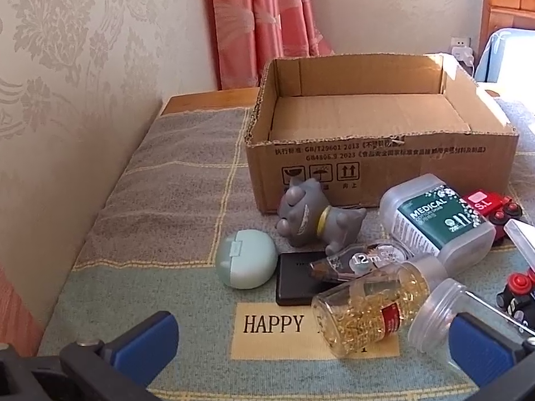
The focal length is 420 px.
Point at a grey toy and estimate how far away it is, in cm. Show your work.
Location: (308, 218)
Opposite edges: (281, 200), (355, 240)
Span in pixels = √((355 - 281)² + (240 - 200)²) = 84 px
Actual span ≈ 7.1 cm
Depth = focal length × actual span / span in pixels = 420 × 7.1 / 84 = 35.5 cm
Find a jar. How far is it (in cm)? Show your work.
Location: (376, 304)
Opposite edges: (370, 272), (397, 331)
Span in pixels = √((397 - 370)² + (331 - 272)²) = 65 px
Actual span ≈ 4.5 cm
Depth = focal length × actual span / span in pixels = 420 × 4.5 / 65 = 29.1 cm
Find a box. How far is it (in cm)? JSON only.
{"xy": [357, 123], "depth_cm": 50.3}
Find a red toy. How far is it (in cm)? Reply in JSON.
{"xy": [493, 206], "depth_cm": 35.3}
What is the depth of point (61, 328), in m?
0.30
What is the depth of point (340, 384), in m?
0.26
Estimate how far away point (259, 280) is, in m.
0.33
